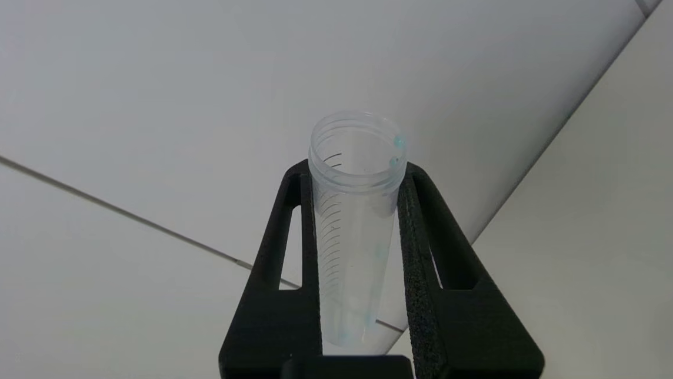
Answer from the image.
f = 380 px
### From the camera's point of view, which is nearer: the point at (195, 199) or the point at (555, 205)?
The point at (195, 199)

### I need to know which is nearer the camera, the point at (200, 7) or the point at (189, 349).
The point at (200, 7)

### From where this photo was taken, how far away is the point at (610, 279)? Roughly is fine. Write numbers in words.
Twenty-nine centimetres

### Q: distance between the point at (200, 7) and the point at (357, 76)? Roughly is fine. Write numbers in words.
Thirteen centimetres

